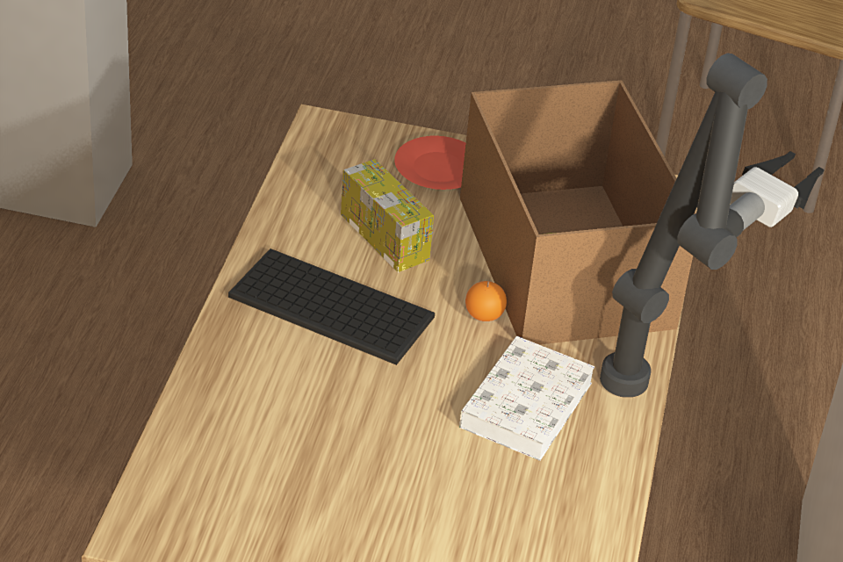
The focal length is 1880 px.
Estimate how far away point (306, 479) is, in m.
2.679
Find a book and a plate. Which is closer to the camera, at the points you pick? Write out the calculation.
Book: pixel (527, 398), depth ≈ 279.0 cm
Plate: pixel (432, 162), depth ≈ 327.5 cm
Depths: 279.0 < 327.5
Closer to the camera: book
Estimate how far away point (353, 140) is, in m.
3.315
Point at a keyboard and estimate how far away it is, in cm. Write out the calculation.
Pixel: (332, 306)
Edges: (248, 271), (416, 339)
Size in pixels = √((416 − 248)² + (339 − 271)²) = 181 px
Physical size ≈ 30.1 cm
Distance from the camera = focal length × physical size ÷ size in pixels = 1880 × 30.1 ÷ 181 = 312.6 cm
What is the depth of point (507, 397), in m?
2.789
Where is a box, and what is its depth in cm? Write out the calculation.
Pixel: (386, 215)
Edges: (343, 172), (429, 257)
Size in pixels = √((429 − 343)² + (257 − 172)²) = 121 px
Physical size ≈ 20.1 cm
Distance from the camera = focal length × physical size ÷ size in pixels = 1880 × 20.1 ÷ 121 = 312.3 cm
